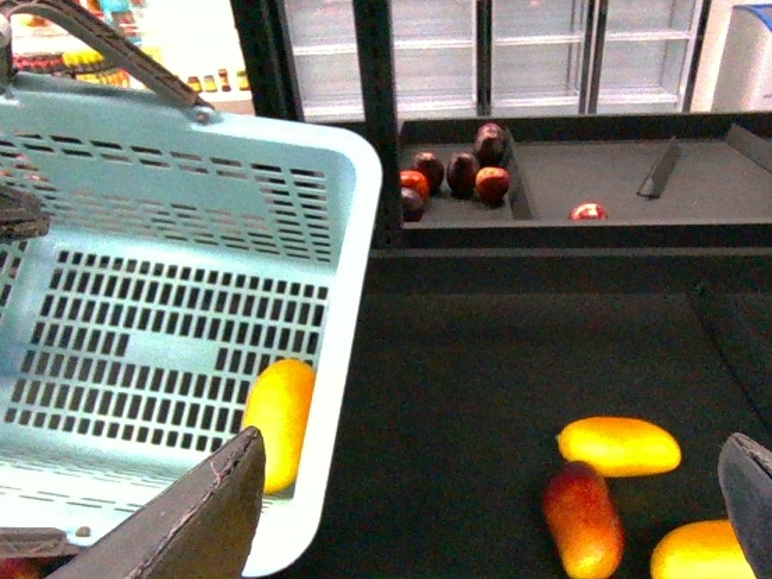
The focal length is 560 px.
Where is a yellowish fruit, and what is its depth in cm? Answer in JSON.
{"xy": [623, 445], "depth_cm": 57.2}
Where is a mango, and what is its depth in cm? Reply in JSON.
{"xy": [577, 504], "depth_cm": 50.4}
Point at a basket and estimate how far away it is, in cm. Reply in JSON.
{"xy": [202, 253], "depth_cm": 55.4}
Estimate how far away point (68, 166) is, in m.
0.440
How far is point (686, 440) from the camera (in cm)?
62.8
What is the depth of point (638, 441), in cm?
57.5
